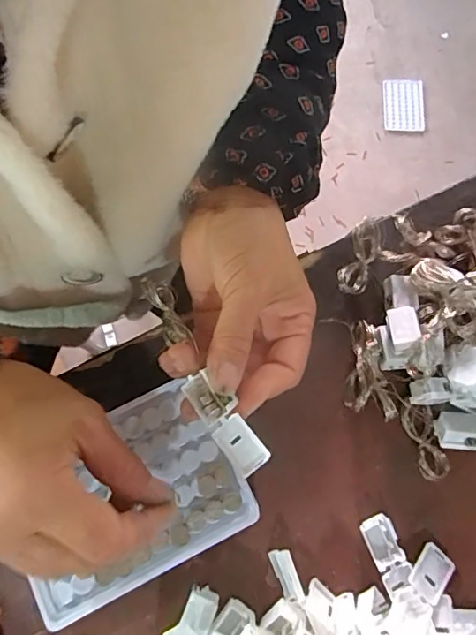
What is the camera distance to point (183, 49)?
20.6cm

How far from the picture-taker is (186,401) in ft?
0.883

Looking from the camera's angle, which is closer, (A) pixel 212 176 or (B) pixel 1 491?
(B) pixel 1 491

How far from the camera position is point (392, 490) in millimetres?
326

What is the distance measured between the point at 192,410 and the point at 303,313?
3.23 inches

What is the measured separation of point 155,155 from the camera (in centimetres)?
24.4

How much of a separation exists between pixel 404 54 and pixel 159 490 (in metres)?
1.245

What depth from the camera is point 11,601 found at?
315mm

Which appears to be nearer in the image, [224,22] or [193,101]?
[224,22]

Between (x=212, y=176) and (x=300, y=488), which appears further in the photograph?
(x=300, y=488)

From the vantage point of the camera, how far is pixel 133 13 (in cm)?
19.6

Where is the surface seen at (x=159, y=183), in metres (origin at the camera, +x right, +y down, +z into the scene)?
(-0.040, -0.072, 0.254)

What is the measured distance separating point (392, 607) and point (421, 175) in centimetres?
97.7

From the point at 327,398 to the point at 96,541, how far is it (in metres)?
0.164

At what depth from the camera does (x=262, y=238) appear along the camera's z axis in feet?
0.892

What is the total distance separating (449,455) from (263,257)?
178mm

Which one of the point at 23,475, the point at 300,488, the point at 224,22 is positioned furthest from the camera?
the point at 300,488

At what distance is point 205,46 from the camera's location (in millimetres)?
204

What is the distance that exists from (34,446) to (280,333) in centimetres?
13.6

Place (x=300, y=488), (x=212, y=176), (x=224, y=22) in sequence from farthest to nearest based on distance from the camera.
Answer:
(x=300, y=488) → (x=212, y=176) → (x=224, y=22)

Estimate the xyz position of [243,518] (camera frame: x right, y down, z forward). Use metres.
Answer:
(0.004, 0.114, 0.308)

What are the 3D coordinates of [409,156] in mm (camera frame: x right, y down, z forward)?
(399, -379, 1100)

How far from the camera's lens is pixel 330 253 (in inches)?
13.44
